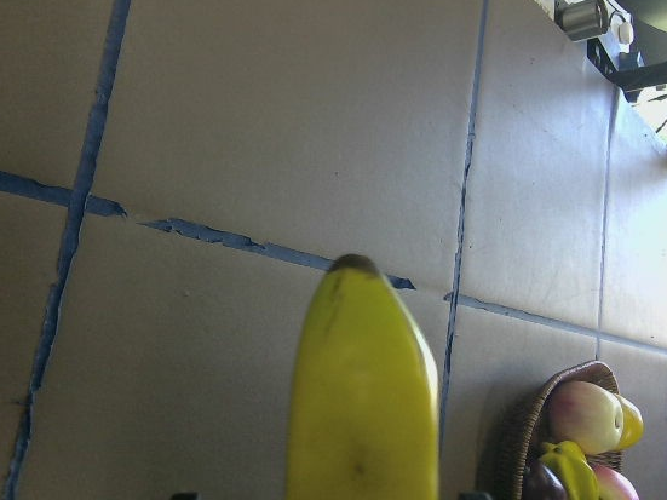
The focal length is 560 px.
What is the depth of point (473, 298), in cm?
59.8
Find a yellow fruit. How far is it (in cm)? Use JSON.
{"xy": [364, 402], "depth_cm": 12.3}
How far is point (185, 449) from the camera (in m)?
0.357
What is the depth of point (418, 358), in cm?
13.5
